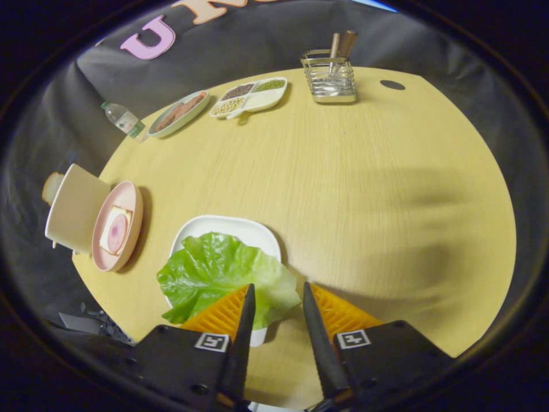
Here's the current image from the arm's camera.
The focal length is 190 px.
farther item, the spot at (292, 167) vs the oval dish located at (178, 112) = the oval dish located at (178, 112)
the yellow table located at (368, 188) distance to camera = 188 mm
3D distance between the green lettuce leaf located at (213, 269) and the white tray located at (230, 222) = 64 mm
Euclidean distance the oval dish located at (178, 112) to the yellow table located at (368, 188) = 520 mm
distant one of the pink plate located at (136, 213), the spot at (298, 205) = the pink plate located at (136, 213)
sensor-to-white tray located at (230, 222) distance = 209 mm
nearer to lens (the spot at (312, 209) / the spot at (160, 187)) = the spot at (312, 209)
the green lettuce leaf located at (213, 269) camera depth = 174 mm
